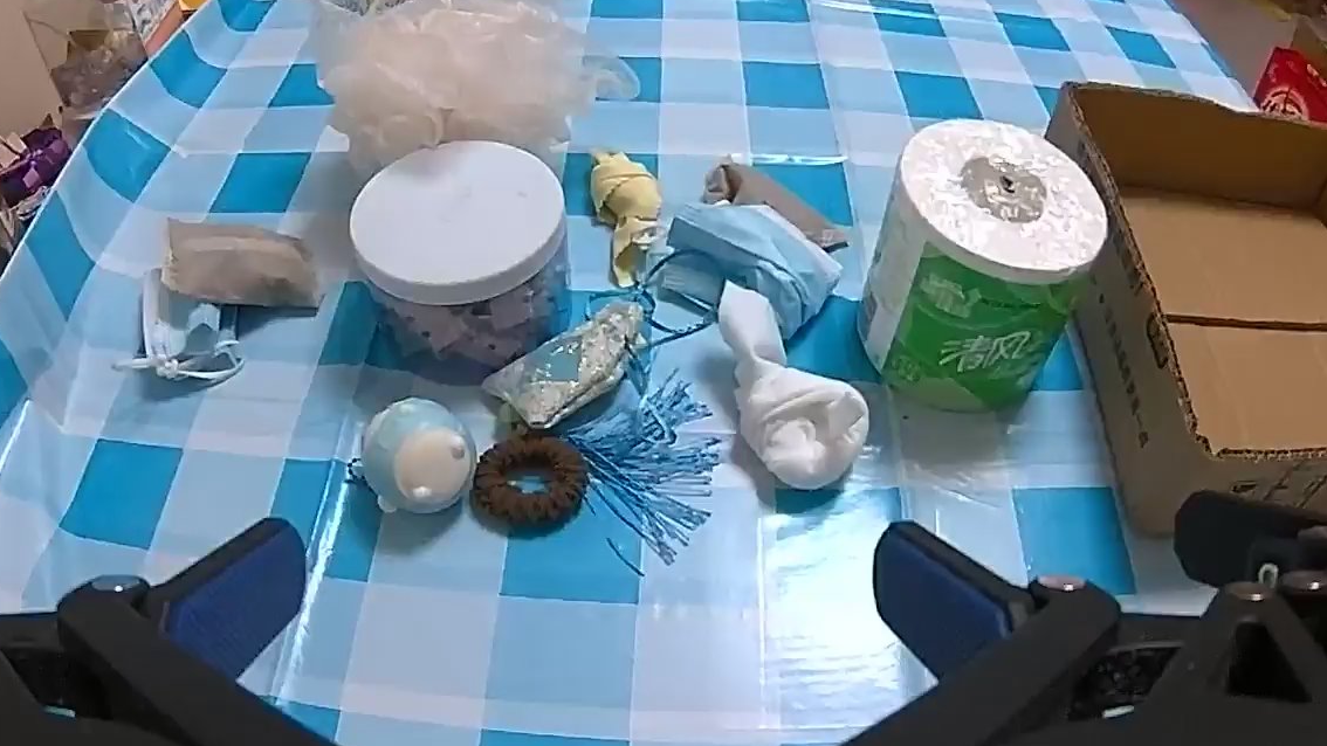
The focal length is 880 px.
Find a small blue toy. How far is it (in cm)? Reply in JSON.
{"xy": [414, 451], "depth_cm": 33.0}
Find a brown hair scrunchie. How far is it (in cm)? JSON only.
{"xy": [538, 456], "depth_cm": 36.3}
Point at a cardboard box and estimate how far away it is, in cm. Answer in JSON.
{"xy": [1273, 334], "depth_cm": 38.1}
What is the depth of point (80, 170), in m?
0.46
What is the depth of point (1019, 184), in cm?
34.1
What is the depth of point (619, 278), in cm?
44.0
